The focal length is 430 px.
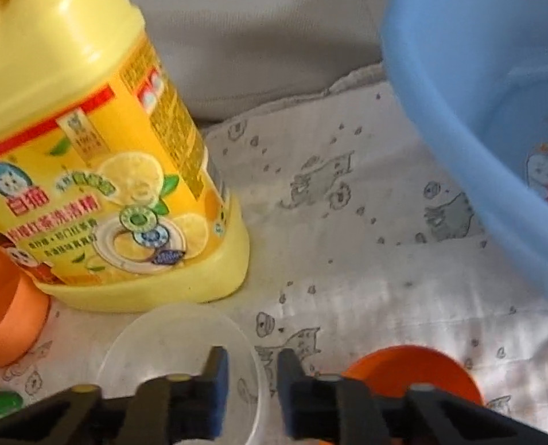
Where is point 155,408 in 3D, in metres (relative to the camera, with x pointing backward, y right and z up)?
(-0.077, -0.023, -0.037)

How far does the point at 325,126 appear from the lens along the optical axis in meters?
0.27

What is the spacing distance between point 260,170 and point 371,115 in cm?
8.1

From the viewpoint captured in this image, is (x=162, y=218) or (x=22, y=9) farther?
(x=162, y=218)

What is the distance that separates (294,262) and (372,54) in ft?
0.51

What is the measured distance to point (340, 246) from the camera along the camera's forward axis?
243 millimetres

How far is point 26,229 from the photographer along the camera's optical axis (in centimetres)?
19.5

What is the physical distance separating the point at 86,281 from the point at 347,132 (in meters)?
0.18

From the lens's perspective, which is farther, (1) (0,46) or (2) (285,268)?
(2) (285,268)

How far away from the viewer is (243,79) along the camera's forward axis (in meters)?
0.30

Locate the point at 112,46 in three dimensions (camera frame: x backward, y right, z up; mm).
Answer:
(-141, -58, 66)

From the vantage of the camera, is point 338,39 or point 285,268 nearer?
point 285,268

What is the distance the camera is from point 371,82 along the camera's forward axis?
0.28m

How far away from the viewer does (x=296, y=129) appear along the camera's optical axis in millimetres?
278

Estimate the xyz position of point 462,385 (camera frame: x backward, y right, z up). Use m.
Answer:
(-0.147, 0.075, -0.063)

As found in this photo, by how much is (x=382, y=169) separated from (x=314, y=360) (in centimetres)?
12.5

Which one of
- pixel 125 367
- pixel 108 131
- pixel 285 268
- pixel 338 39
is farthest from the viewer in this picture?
pixel 338 39

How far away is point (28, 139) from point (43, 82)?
1.14 inches

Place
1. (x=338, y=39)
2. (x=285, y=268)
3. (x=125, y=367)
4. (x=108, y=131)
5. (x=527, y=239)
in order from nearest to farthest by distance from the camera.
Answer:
(x=527, y=239)
(x=108, y=131)
(x=125, y=367)
(x=285, y=268)
(x=338, y=39)

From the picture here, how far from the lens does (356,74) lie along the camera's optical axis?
11.15 inches

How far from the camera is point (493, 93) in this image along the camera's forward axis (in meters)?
0.26

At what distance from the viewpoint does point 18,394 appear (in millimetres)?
238

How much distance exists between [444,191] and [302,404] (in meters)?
0.19
